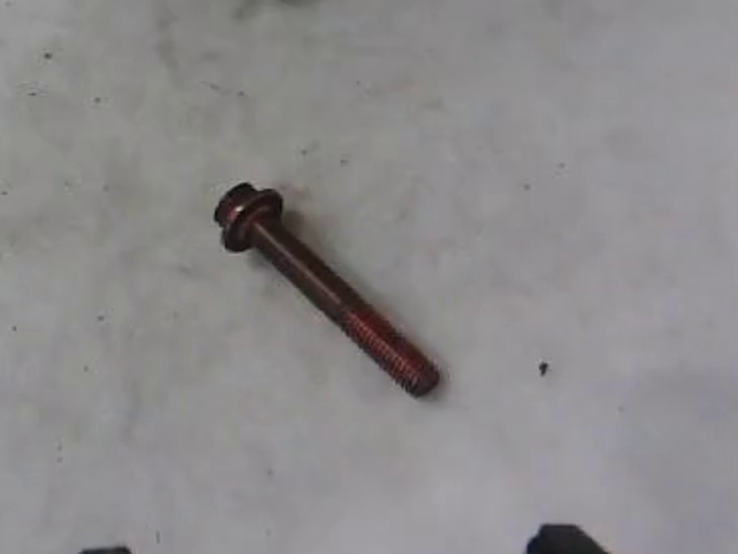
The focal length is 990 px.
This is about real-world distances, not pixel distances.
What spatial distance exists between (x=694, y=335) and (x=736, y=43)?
6.8 cm

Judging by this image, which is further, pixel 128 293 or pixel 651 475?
pixel 128 293

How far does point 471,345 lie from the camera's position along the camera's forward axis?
23.3cm

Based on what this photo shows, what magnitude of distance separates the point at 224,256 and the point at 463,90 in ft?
0.24

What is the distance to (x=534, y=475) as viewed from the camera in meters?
0.22

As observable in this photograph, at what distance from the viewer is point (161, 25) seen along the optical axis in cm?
28.9

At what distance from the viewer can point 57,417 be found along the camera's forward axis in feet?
0.86

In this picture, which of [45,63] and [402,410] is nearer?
[402,410]

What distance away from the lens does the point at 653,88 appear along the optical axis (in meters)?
0.24

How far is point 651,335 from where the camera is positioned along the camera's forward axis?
0.22m

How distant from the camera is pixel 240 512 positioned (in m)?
0.24

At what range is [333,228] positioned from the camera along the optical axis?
0.830 ft

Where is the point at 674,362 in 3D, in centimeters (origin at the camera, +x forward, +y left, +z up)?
(21.8, -6.5, -1.8)

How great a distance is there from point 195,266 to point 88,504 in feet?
0.22

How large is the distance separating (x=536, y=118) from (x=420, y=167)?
0.03 meters

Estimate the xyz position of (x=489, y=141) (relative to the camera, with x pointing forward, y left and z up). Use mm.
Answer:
(246, -29, 33)

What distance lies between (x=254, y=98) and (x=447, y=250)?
0.238 ft

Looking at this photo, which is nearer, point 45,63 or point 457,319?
point 457,319

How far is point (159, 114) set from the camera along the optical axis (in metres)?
0.28

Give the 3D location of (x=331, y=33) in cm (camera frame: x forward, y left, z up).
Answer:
(26.9, 1.0, 6.5)

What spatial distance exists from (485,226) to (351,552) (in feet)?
0.27
